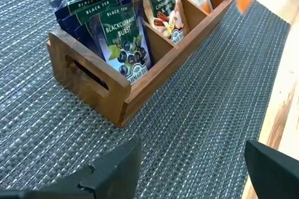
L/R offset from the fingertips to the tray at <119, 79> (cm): 5.4 left
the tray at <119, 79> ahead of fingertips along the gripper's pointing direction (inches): 2.3
